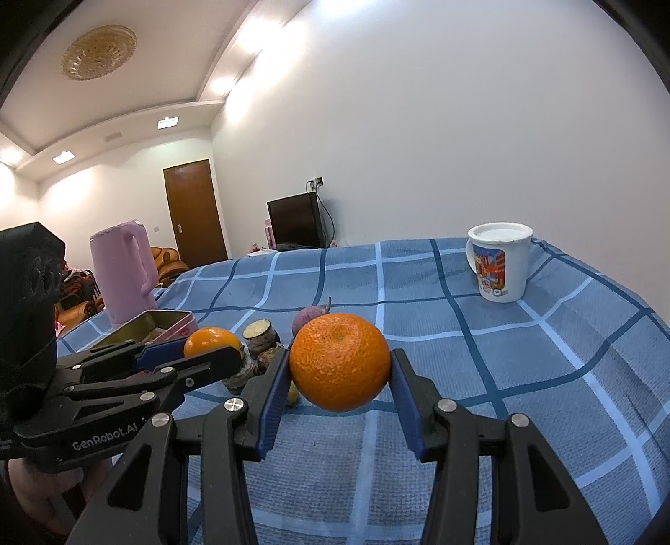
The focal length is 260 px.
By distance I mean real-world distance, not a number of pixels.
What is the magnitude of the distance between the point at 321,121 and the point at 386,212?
88.8cm

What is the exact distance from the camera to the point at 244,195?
3098 mm

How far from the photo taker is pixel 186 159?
11.503 ft

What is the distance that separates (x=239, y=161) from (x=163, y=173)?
1.75 meters

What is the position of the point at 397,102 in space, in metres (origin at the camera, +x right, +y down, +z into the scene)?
(0.330, -1.043, 1.137)

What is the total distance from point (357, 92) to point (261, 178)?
1.62 metres

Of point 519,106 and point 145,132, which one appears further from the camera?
point 145,132

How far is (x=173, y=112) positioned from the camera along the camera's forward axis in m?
2.55

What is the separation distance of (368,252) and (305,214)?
161.7 centimetres

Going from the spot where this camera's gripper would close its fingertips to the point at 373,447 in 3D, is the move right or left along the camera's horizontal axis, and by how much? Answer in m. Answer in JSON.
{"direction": "right", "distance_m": 0.022}

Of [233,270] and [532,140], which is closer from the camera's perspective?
[233,270]

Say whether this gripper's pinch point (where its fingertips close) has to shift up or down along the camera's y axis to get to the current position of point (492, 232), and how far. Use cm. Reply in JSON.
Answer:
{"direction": "up", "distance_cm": 12.1}

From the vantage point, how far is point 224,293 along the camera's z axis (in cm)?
47.1

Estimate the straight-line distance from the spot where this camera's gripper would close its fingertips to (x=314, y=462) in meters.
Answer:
0.09

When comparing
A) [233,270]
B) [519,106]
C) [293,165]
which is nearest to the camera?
[233,270]

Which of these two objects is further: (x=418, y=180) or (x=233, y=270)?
(x=418, y=180)

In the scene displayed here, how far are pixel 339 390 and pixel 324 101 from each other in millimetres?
2013

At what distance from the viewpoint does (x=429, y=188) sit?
1.23m

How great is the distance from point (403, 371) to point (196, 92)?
13.650 ft

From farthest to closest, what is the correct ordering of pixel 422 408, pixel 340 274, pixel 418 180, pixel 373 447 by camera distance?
pixel 418 180
pixel 340 274
pixel 373 447
pixel 422 408

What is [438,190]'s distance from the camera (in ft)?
3.95

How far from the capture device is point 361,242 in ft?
5.84

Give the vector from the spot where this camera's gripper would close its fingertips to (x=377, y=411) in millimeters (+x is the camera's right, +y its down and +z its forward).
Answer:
(29, 57, 52)

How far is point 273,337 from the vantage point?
28.7cm

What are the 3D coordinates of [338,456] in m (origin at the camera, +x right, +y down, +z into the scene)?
(0.000, 0.116, 0.152)

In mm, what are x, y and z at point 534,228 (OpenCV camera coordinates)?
(876, -269, 880)

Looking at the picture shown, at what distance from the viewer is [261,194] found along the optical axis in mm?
2694
